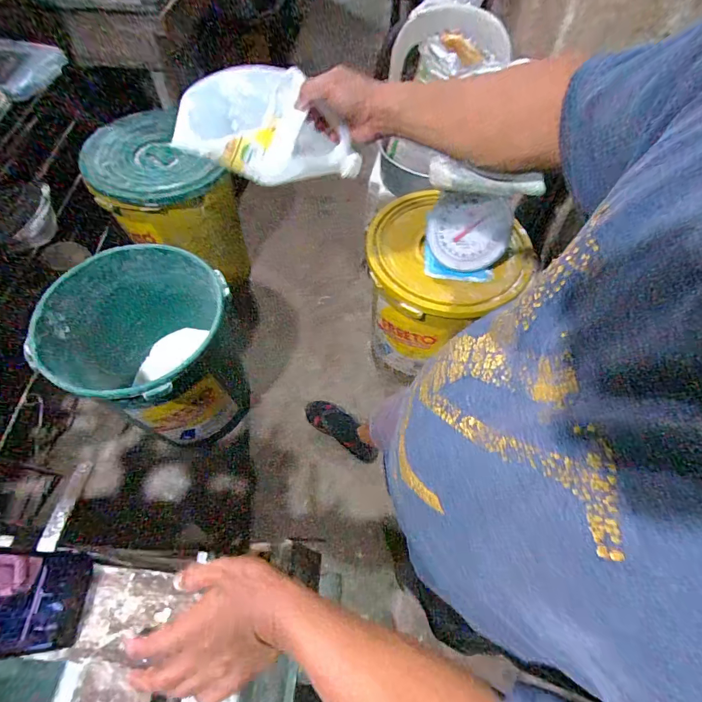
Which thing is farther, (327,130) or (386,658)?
(327,130)

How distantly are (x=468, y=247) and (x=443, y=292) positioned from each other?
0.128 metres

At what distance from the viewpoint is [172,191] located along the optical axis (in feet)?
3.761

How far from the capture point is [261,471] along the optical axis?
131.0 cm

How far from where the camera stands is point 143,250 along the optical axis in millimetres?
1023

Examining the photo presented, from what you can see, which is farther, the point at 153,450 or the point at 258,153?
the point at 153,450

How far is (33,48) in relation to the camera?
3.354 feet

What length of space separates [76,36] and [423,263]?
109.4 cm

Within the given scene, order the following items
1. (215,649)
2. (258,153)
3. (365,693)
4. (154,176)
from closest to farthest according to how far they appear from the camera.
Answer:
(365,693), (215,649), (258,153), (154,176)

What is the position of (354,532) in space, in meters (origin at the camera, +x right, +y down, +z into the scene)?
(0.010, 0.574, 1.216)

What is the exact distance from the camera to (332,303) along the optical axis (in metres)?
1.670

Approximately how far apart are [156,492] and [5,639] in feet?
3.179

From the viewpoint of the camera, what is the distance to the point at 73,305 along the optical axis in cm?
102.1

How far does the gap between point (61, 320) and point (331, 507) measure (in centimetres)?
95.0

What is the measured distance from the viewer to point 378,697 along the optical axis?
0.891 ft

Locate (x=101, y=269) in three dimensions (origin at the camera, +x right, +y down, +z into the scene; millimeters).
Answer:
(-656, -214, 1010)

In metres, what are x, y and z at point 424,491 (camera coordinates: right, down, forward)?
(0.060, 0.115, 0.316)

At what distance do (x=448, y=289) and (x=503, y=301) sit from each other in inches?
5.46

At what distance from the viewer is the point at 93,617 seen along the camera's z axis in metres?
0.386

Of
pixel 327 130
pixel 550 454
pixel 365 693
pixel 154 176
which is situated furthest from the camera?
pixel 154 176

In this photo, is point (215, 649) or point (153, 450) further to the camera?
point (153, 450)

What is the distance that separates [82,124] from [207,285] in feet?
1.940

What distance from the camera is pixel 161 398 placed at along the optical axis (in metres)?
0.896
